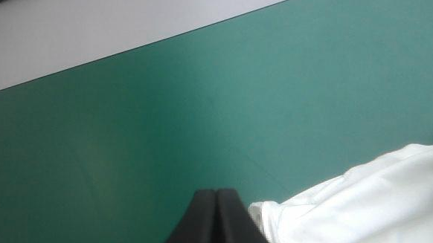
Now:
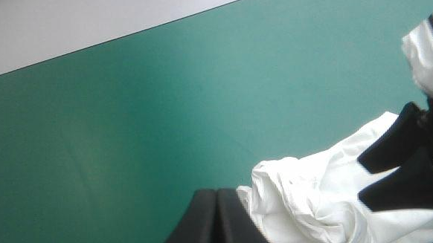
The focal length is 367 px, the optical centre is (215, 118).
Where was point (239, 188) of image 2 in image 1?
[252, 204]
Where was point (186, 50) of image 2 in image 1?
[197, 62]
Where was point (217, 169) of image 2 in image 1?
[228, 186]
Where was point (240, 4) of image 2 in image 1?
[252, 15]
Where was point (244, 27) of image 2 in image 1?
[256, 40]
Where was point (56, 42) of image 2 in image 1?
[67, 50]
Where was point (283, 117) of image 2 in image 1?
[296, 132]
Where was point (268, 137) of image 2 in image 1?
[281, 152]
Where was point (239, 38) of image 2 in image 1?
[251, 50]
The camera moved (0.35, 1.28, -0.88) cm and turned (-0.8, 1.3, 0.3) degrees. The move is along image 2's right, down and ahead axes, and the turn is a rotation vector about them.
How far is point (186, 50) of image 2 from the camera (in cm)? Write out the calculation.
Match in image 1: (197, 62)
Lens distortion: small
Corrected for the turn = (197, 62) rotated by (0.8, -1.3, -0.3) degrees = (188, 57)
Disparity in y = 57 - 50 = 7 px, too small to triangulate
Depth by eye ~ 58.5 cm
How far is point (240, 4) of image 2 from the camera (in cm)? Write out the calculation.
Match in image 1: (252, 15)
Lens distortion: small
Corrected for the turn = (252, 15) rotated by (0.8, -1.3, -0.3) degrees = (243, 9)
Disparity in y = 9 - 4 = 5 px, too small to triangulate
Depth by eye ~ 61.3 cm
